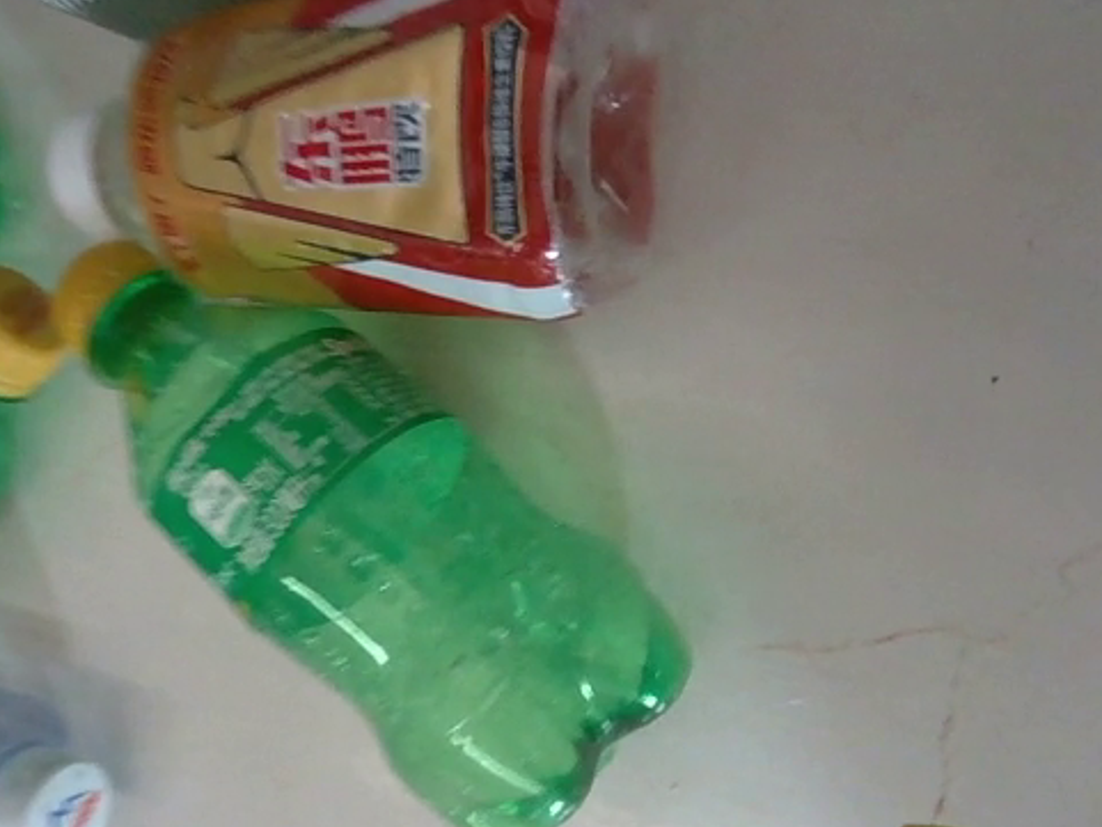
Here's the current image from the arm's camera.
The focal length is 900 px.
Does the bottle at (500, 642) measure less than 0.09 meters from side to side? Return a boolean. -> true
